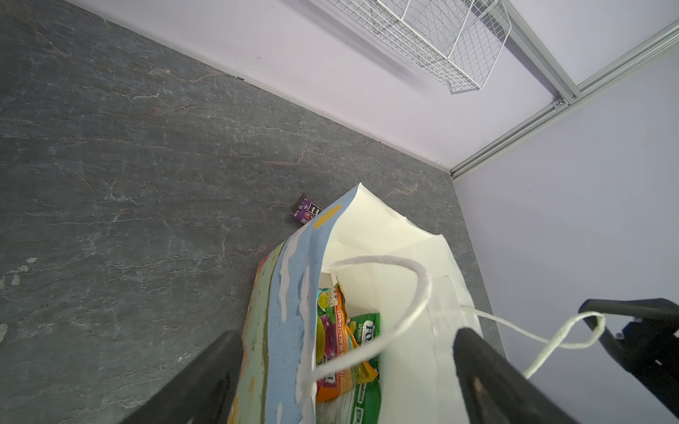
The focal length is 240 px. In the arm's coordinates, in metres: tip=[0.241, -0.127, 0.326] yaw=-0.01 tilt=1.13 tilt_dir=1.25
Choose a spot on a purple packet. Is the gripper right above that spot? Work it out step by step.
Purple packet: at (307, 209)
Going straight down, the gripper lands at: (212, 363)
Offset right in the image ~ 0.104 m
Offset up in the image ~ 0.244 m
Image right, in the arm's axes = (cos(yaw), sin(yaw)) = (cos(-0.01), sin(-0.01)) = (1.000, -0.010)
Image up, in the arm's axes = (-sin(yaw), cos(yaw)) = (0.010, 1.000)
Move = offset right * image right + offset up * image up = 0.104 * (1.000, -0.010) + 0.244 * (0.010, 1.000) = (0.106, 0.243) m
New position = tip + move = (0.241, -0.127) + (0.106, 0.243) = (0.347, 0.116) m
Length of the move = sqrt(0.106**2 + 0.243**2) = 0.265 m
Lined up (within 0.02 m)? 0.265 >= 0.02, so no
